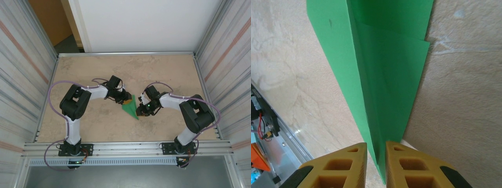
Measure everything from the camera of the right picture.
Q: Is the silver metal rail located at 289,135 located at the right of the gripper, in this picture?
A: no
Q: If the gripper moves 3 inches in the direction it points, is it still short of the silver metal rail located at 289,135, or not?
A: yes
